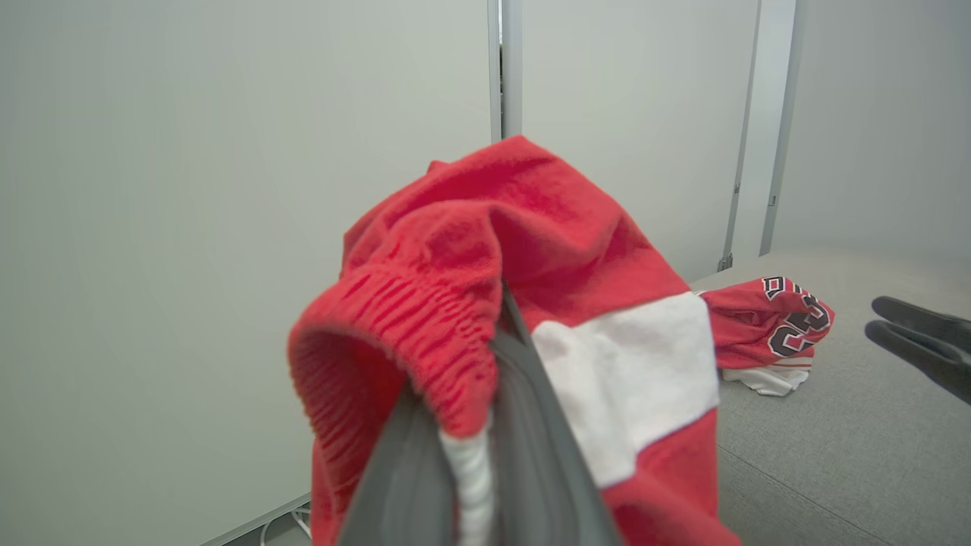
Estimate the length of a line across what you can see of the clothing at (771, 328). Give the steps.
Physical size ≈ 14.1 cm
Opposite edges: (760, 278), (787, 393)
Size in the image = √((787 − 760)² + (393 − 278)²) = 118 px
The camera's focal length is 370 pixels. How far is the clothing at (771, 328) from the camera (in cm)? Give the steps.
Distance from the camera = focal length × physical size ÷ size in the image = 370 × 14.1 ÷ 118 = 44.2 cm
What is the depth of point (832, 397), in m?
0.409
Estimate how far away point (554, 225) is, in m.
0.108
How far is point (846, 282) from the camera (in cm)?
71.7
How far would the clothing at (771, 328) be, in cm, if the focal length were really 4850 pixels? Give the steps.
Distance from the camera = focal length × physical size ÷ size in the image = 4850 × 14.1 ÷ 118 = 579.5 cm
